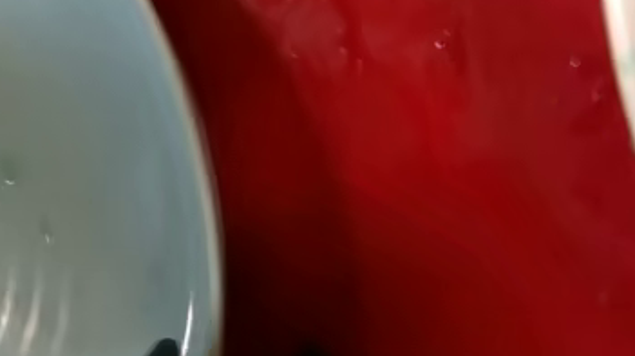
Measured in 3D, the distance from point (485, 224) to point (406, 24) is 3.3 cm.
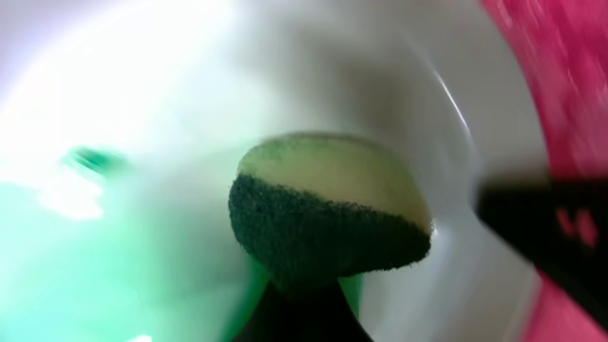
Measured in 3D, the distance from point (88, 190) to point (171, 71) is 3.8 cm.
